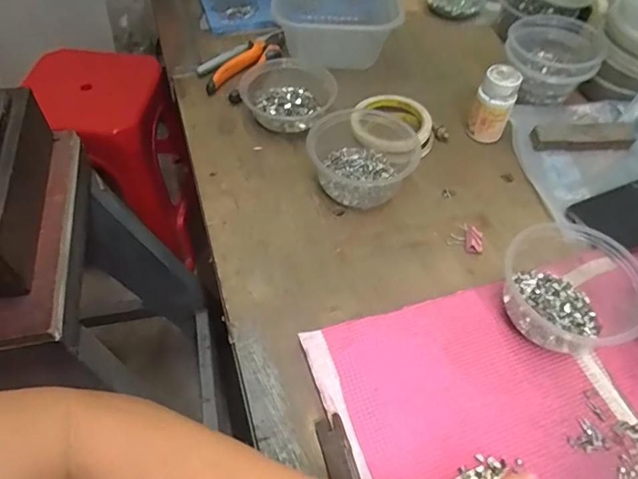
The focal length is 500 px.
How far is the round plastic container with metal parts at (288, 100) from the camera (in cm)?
61.3
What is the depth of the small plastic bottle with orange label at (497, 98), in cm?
58.4
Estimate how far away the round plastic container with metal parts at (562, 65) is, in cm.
64.2
